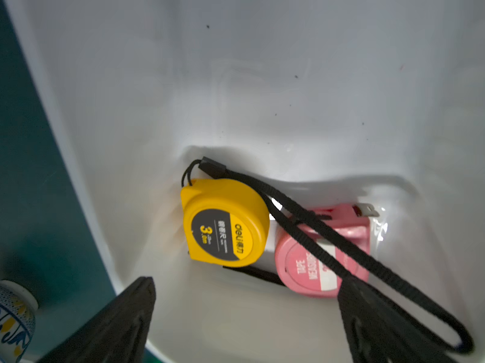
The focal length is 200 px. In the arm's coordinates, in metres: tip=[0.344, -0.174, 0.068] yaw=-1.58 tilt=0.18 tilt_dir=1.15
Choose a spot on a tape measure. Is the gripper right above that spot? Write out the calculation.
Tape measure: at (227, 223)
Spot straight below the gripper: (255, 246)
Gap right in the image ≈ -0.016 m
Gap up in the image ≈ 0.013 m
Image right, in the arm's axes = (cos(yaw), sin(yaw)) = (cos(-1.58), sin(-1.58)) = (-0.009, -1.000)
Image up, in the arm's axes = (-sin(yaw), cos(yaw)) = (1.000, -0.009)
Move = gap right · image right + gap up · image up = -0.016 · (-0.009, -1.000) + 0.013 · (1.000, -0.009) = (0.013, 0.016) m
Target = tip + move = (0.344, -0.174) + (0.013, 0.016) = (0.357, -0.158) m
Length of the move = √(0.013² + 0.016²) = 0.021 m
Lined up (within 0.02 m)? 0.021 ≥ 0.02, so no
